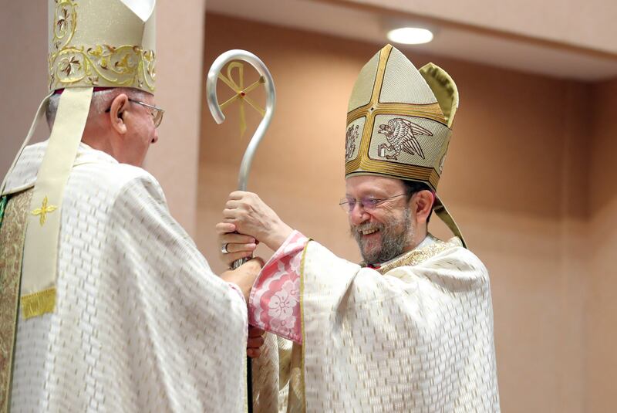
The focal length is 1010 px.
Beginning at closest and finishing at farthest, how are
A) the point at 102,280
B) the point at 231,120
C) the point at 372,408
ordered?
the point at 102,280
the point at 372,408
the point at 231,120

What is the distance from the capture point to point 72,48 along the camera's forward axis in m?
3.07

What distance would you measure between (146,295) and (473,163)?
4.22 m

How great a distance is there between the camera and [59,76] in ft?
9.96

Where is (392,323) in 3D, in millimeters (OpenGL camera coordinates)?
(272, -378, -3248)

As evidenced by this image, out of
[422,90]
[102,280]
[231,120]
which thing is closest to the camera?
[102,280]

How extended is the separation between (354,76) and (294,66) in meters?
0.41

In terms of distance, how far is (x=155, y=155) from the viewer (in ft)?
15.2

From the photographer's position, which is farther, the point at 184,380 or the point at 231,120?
the point at 231,120

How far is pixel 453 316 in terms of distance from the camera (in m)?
3.40

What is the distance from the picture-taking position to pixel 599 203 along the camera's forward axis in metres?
6.93

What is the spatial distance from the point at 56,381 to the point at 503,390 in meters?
4.49

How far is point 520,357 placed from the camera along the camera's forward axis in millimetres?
6727

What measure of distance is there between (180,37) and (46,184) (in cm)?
212

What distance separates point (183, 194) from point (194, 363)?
193cm

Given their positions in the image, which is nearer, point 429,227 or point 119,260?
point 119,260

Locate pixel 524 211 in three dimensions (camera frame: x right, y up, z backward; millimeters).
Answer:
(1451, -36, -6781)

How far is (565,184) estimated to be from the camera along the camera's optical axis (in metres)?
6.95

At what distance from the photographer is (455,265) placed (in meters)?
3.50

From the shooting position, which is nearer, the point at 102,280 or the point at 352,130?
the point at 102,280

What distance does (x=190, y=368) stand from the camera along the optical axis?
111 inches

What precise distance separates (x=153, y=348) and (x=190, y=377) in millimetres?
166

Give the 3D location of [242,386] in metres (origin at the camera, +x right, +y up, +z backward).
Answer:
(-0.19, -0.52, -2.92)
